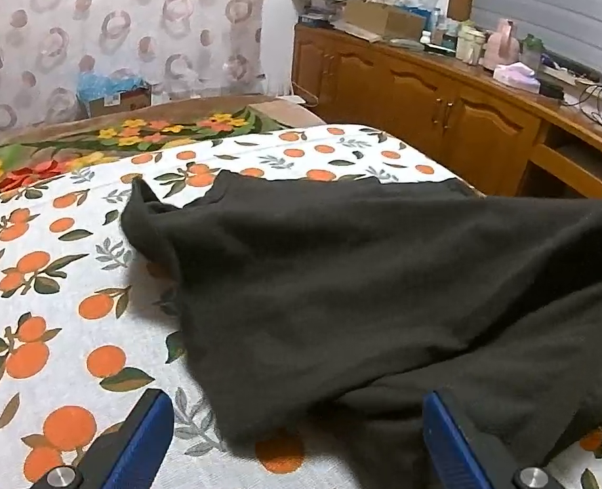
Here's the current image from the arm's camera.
Question: Which one is farther, camera-wise: pixel (306,75) or pixel (202,385)?
Answer: pixel (306,75)

Question: How far off is pixel (184,149) from whoever took this picture? A rough figure will do. Don't use digits.
Answer: thirty-eight centimetres

Question: Compare the depth of pixel (381,477) and pixel (179,395); which is closer to the camera?
Answer: pixel (381,477)

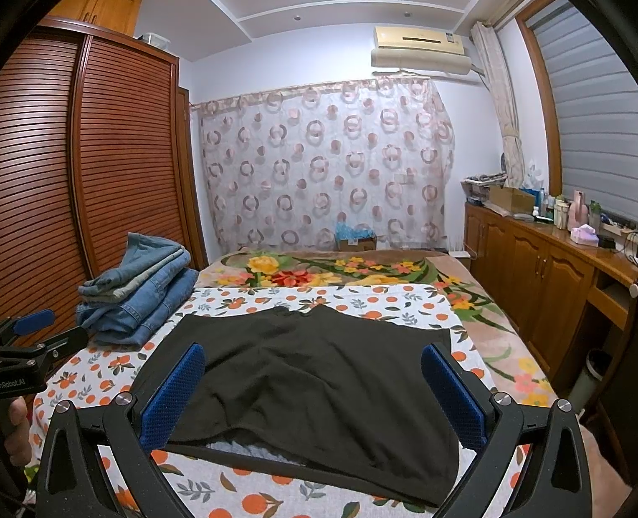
Question: How far off is pixel (510,149) from whoever took this picture? A rough figure will do. Don't use digits.
Answer: one hundred forty-three centimetres

